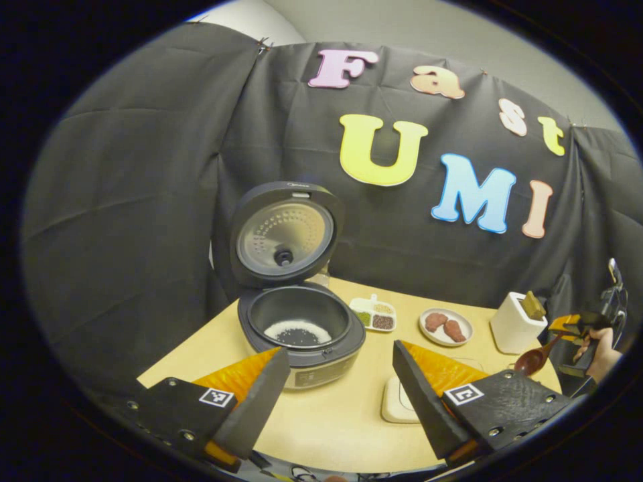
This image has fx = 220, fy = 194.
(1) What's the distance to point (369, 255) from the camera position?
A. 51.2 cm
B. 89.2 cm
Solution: B.
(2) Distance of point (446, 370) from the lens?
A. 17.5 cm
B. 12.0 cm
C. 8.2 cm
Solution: C.
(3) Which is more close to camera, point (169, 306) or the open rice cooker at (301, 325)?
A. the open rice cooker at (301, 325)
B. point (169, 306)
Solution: A.
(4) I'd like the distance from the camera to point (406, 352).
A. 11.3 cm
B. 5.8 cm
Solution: A.
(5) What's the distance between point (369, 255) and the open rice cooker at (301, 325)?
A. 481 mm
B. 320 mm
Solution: A.
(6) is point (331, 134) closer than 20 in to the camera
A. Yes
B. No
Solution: B.
